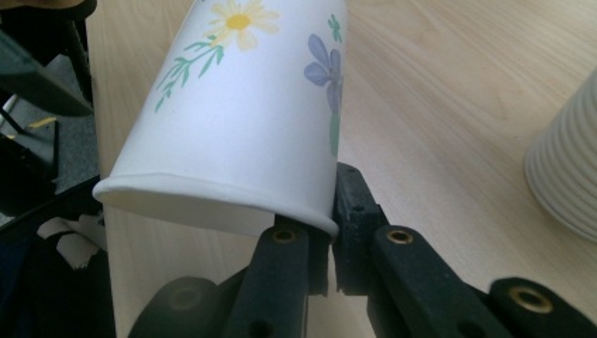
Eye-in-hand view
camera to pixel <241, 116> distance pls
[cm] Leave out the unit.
7.4
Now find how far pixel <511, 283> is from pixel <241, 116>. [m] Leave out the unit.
0.066
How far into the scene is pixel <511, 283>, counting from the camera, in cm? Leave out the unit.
5.8
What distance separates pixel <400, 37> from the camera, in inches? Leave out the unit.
8.8
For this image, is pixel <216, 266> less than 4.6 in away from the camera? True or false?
False
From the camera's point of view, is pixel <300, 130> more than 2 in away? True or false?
True
